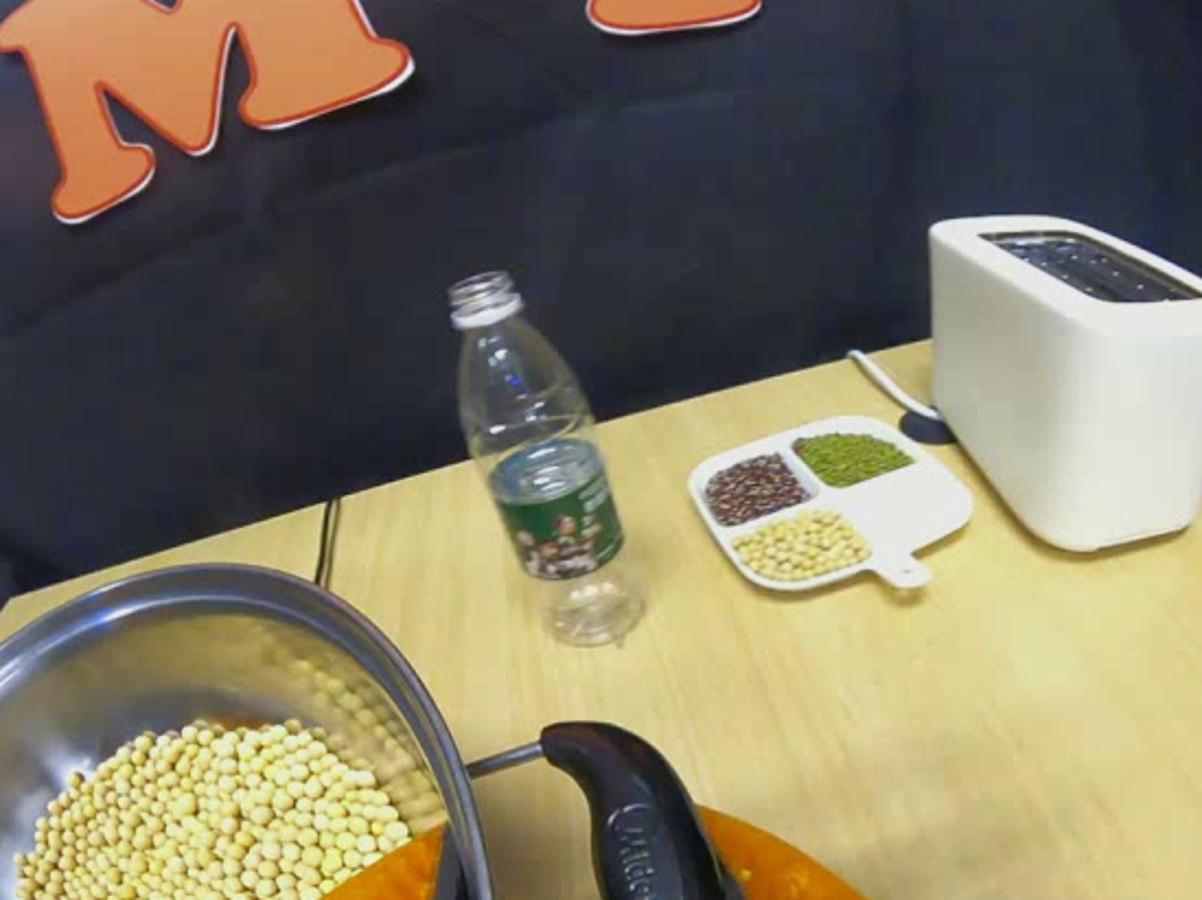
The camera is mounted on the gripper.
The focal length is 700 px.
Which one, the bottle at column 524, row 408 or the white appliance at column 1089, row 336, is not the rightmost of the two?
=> the bottle
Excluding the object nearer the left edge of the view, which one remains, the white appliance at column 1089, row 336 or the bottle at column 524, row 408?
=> the white appliance
